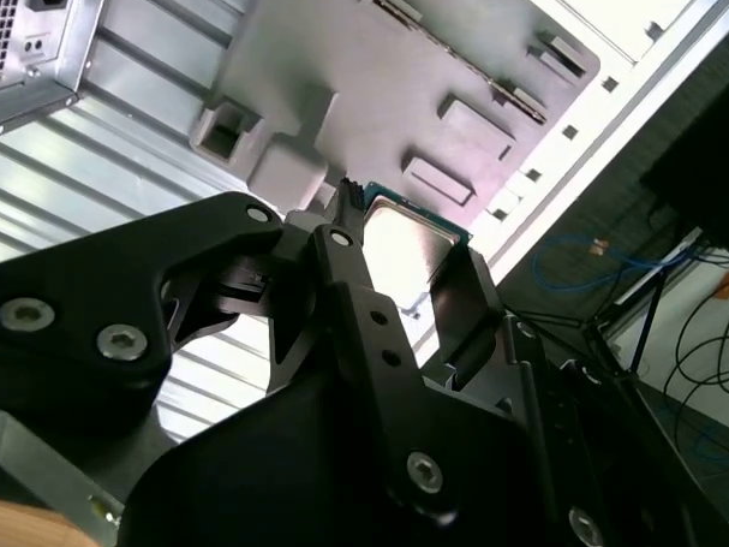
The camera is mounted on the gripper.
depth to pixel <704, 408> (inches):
60
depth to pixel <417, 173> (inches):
14
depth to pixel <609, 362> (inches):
48
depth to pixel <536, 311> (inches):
58
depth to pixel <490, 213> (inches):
15
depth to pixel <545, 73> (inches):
12
